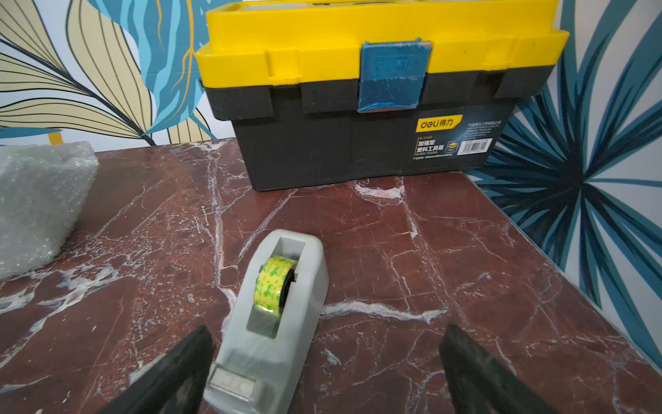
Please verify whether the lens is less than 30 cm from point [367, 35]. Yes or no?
yes
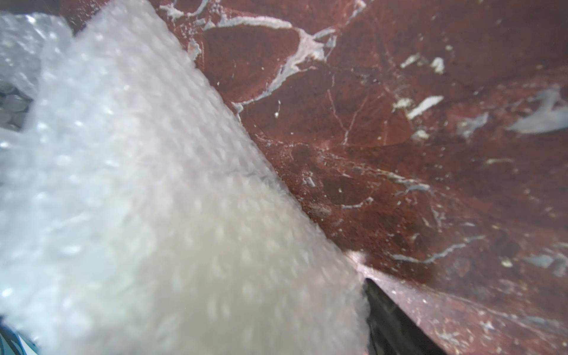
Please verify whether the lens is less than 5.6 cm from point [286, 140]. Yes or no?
no
